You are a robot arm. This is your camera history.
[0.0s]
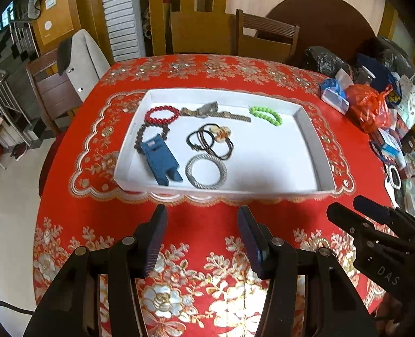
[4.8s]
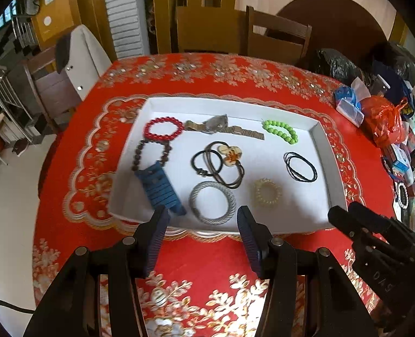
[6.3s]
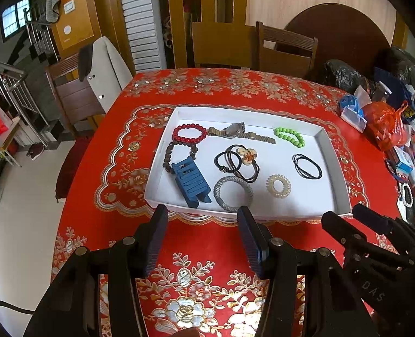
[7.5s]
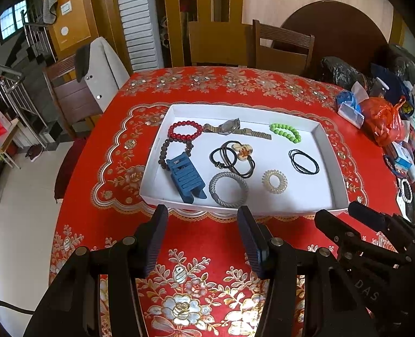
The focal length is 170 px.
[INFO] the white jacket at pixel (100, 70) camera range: 22.6 inches
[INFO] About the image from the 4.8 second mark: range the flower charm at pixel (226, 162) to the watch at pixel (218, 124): 2.6 inches
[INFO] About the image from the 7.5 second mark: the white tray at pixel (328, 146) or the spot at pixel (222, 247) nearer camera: the spot at pixel (222, 247)
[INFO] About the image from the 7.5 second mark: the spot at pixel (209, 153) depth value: 11.5 inches
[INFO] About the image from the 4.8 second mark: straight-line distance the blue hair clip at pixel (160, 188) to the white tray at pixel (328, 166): 11.0 inches
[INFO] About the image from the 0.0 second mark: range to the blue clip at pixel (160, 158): 7.8 inches
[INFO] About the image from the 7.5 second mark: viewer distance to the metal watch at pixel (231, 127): 12.1 inches
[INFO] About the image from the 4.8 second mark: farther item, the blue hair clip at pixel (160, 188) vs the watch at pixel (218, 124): the watch
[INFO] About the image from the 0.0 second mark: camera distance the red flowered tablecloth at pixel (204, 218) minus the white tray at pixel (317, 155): -2.1 inches
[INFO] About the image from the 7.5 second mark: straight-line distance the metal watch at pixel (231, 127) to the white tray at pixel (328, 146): 8.2 inches
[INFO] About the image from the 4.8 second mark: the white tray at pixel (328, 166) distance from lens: 9.7 inches
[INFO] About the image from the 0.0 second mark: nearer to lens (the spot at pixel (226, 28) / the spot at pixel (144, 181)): the spot at pixel (144, 181)
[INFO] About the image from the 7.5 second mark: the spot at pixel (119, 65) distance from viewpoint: 24.9 inches
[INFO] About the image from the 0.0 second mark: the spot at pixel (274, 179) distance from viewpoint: 9.8 inches
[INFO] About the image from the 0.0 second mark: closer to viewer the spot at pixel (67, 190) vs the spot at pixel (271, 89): the spot at pixel (67, 190)
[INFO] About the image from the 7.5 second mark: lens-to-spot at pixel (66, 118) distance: 26.4 inches
